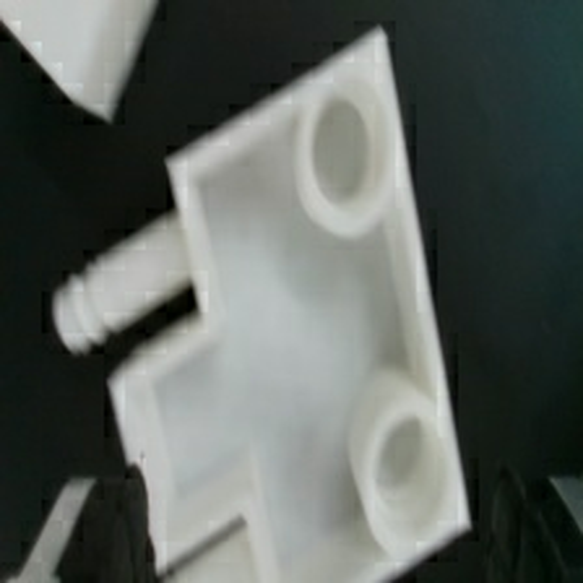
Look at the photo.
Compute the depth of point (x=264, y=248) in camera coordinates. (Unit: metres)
I'd estimate 0.16 metres.
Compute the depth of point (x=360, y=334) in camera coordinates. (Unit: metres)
I'd estimate 0.16 metres.
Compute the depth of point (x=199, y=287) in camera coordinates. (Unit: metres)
I'd estimate 0.13 metres.
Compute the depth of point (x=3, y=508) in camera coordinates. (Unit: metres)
I'd estimate 0.16 metres.
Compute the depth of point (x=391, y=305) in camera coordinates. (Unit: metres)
I'd estimate 0.16 metres.
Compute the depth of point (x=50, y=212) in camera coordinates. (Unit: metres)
I'd estimate 0.15 metres.
